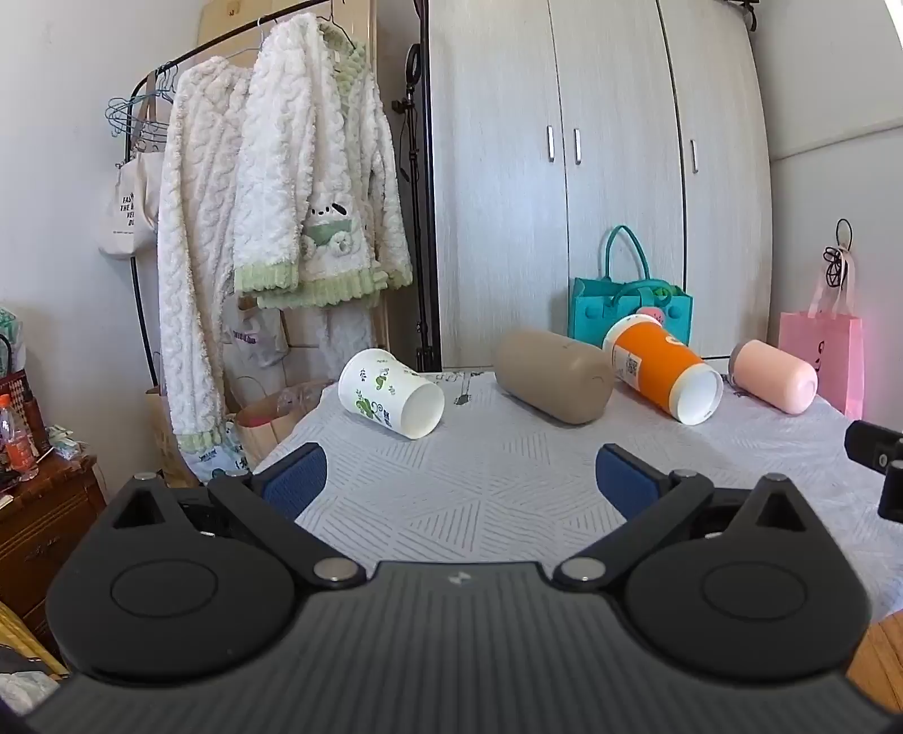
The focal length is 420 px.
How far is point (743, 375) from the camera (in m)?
0.411
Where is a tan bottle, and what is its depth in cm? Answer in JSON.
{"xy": [565, 378], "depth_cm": 35.8}
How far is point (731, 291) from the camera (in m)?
1.064
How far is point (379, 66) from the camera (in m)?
1.079
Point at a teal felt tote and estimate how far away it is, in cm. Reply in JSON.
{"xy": [600, 304], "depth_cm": 89.5}
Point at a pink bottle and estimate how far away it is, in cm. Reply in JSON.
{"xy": [769, 373], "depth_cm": 37.1}
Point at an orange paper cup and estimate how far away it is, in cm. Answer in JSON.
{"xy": [650, 360], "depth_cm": 39.3}
